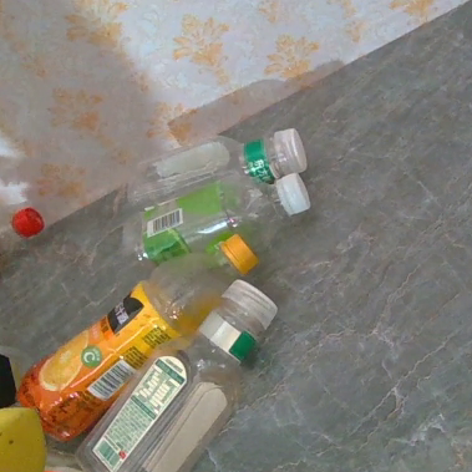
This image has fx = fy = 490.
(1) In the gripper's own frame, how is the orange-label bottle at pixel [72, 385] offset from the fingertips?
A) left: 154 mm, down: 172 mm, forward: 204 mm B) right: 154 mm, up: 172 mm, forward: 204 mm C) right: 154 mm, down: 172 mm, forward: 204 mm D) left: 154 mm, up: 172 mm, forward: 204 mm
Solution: A)
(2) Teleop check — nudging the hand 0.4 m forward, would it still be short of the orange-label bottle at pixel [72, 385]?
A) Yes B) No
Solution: B)
